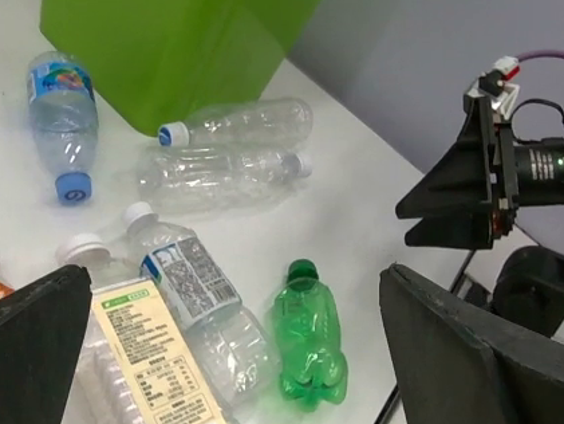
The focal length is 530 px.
Q: Say the depth of the green bottle seen at (x=306, y=337). Use a full sentence.
A: The camera is separated from the green bottle seen at (x=306, y=337) by 47.2 cm.
Q: i need the depth for point (x=10, y=75)
Use a full sentence.
A: Relative to the camera, point (x=10, y=75) sits at a depth of 55.8 cm.
Q: From this vantage point, how far off is point (x=150, y=61)? Use a full sentence.
A: From where the picture was taken, point (x=150, y=61) is about 53.5 cm away.
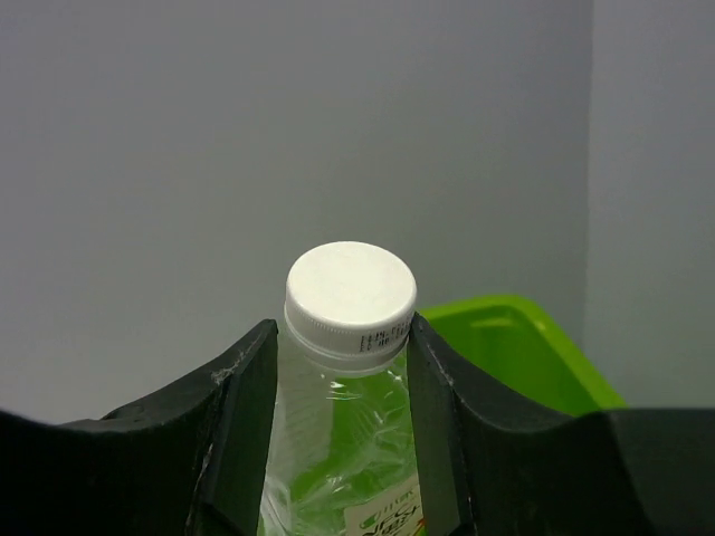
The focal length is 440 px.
Q: Say the depth of the white cap seen at (x=350, y=293). Use a full sentence.
A: The camera is separated from the white cap seen at (x=350, y=293) by 13.4 cm.
Q: i need the depth for point (x=327, y=99)
Use a full sentence.
A: Relative to the camera, point (x=327, y=99) sits at a depth of 38.7 cm.
Q: From this vantage point, how far off is point (x=411, y=18)? Use a full sentence.
A: From where the picture was taken, point (x=411, y=18) is about 36.6 cm away.
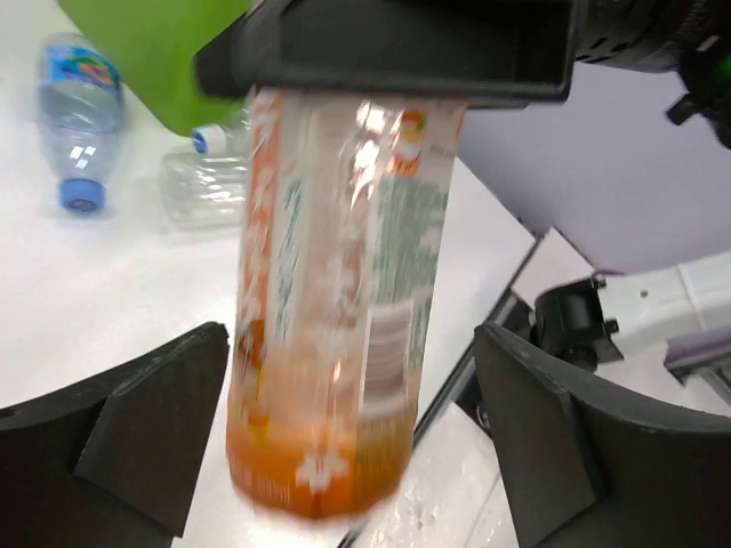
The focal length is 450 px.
Q: Say the depth of point (x=193, y=340). Use a full sentence.
A: The camera is separated from point (x=193, y=340) by 12.3 cm.
Q: i need the depth for the white table seen at (x=69, y=297)
Use a full sentence.
A: Relative to the camera, the white table seen at (x=69, y=297) sits at a depth of 34.5 cm.
Q: From this vantage point, how far off is the crumpled white-capped bottle seen at (x=221, y=139)? Use a full sentence.
A: From where the picture was taken, the crumpled white-capped bottle seen at (x=221, y=139) is about 43.7 cm away.
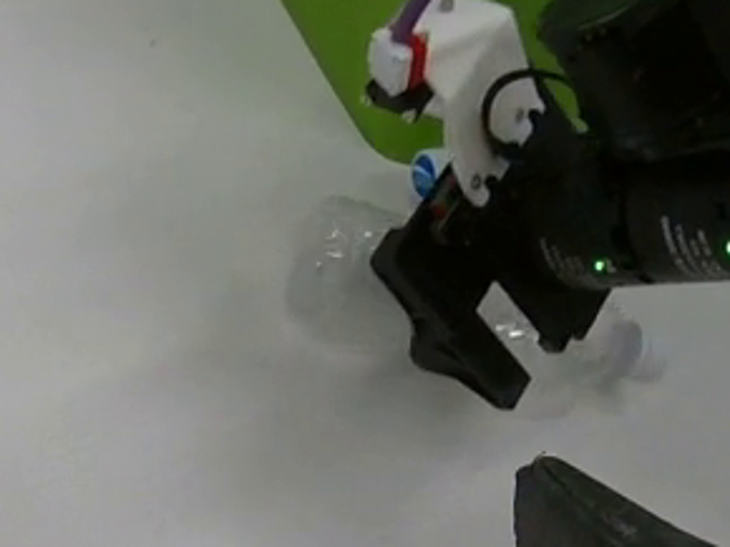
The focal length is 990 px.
Q: Say the depth of point (x=693, y=495). Use a full sentence.
A: The camera is separated from point (x=693, y=495) by 55.4 cm.
Q: i need the depth for point (x=421, y=132)
Use a full sentence.
A: Relative to the camera, point (x=421, y=132) sits at a depth of 59.1 cm.
Q: From this vantage point, how far off is point (x=6, y=71)? Use a full sentence.
A: From where the picture was taken, point (x=6, y=71) is about 54.2 cm away.
